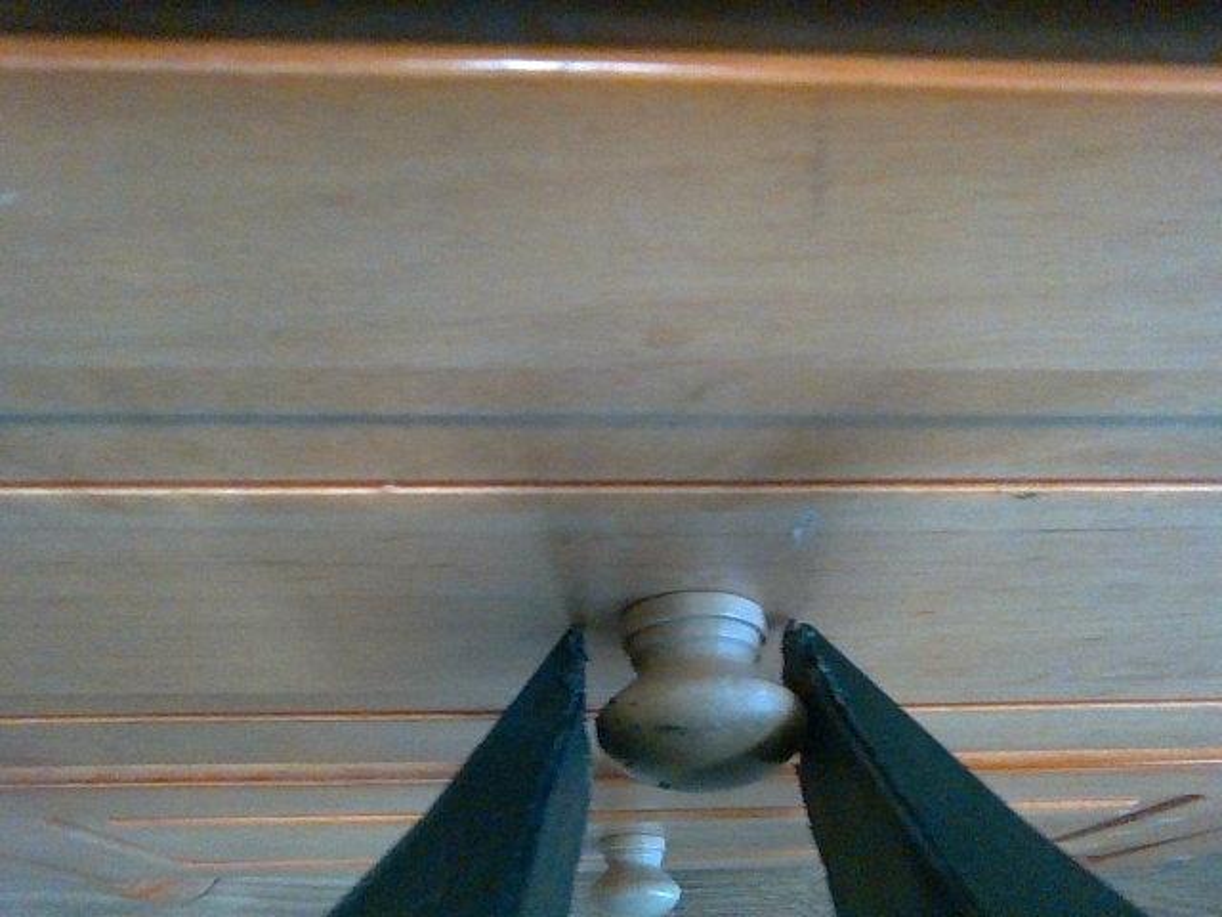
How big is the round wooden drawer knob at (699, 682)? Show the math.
Actual size ≈ 2.2 cm
Edges: (699, 591), (699, 789)
Apparent size = 789 − 591 = 198 px
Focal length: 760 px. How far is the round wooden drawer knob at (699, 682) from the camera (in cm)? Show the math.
Distance = focal length × actual size / apparent size = 760 × 2.2 / 198 = 8.4 cm
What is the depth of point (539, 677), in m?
0.079
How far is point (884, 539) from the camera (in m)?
0.080
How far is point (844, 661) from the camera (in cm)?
8.1
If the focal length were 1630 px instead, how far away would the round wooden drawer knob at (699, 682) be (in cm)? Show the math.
Distance = focal length × actual size / apparent size = 1630 × 2.2 / 198 = 18.1 cm
